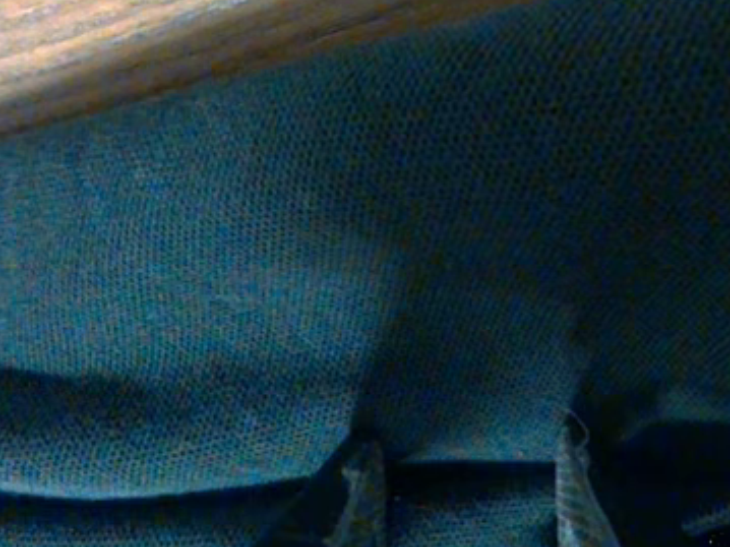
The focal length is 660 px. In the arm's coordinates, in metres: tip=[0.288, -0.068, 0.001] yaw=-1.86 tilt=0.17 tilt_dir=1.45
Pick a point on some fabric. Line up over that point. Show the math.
Fabric: pixel (659, 202)
Going straight down, the gripper lands at: (469, 459)
Offset right in the image: about 0.023 m
Offset up in the image: about 0.043 m
Image right, in the arm's axes = (cos(yaw), sin(yaw)) = (cos(-1.86), sin(-1.86)) = (-0.285, -0.958)
Image up, in the arm's axes = (-sin(yaw), cos(yaw)) = (0.958, -0.285)
Move = offset right * image right + offset up * image up = 0.023 * (-0.285, -0.958) + 0.043 * (0.958, -0.285) = (0.035, -0.034) m
Goal = tip + move = (0.288, -0.068) + (0.035, -0.034) = (0.323, -0.102) m
Length of the move = sqrt(0.035^2 + (-0.034)^2) = 0.049 m
Lined up before moving (within 0.02 m)? 0.049 >= 0.02, so no
